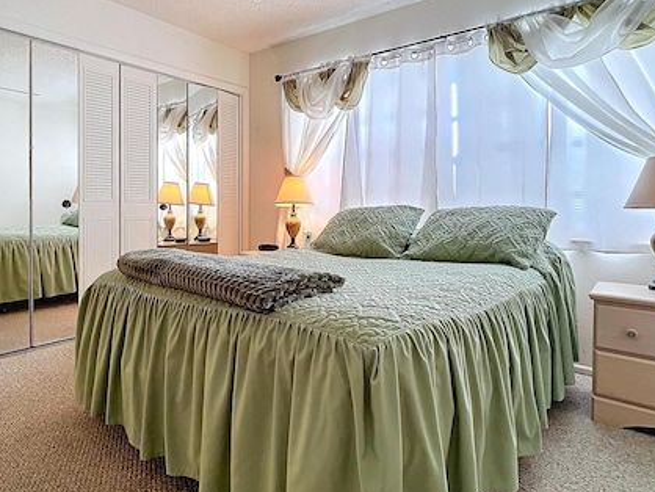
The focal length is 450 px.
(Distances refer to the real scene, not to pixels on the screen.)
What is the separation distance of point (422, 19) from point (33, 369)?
3.47 metres

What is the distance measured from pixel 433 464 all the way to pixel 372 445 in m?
0.17

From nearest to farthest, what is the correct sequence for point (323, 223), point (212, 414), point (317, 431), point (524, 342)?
point (317, 431), point (212, 414), point (524, 342), point (323, 223)

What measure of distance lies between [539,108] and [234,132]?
2667 millimetres

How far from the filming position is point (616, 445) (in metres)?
2.00

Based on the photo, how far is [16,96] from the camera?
270cm

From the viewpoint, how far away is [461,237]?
8.18 feet

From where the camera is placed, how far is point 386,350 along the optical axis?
1.11 metres

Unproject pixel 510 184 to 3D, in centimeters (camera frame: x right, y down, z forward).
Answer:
(114, -40, 286)

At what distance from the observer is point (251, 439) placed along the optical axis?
1315 mm

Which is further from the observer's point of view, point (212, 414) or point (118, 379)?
point (118, 379)

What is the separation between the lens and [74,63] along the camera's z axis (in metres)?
2.97

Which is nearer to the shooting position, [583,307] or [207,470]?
[207,470]

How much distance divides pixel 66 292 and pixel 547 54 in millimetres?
3514

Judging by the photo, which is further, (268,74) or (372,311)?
(268,74)

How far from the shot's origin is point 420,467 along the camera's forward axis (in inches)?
45.1

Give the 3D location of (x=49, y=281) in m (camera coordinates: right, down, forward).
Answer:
(-1.94, 0.24, 3.03)

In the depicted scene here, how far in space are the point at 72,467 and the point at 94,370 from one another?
394 millimetres

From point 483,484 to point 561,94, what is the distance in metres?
2.16

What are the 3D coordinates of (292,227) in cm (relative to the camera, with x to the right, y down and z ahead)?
(-30, -16, 367)

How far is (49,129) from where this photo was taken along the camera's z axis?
287 cm

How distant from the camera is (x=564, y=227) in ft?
9.00

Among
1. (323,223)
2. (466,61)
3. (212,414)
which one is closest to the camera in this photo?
(212,414)
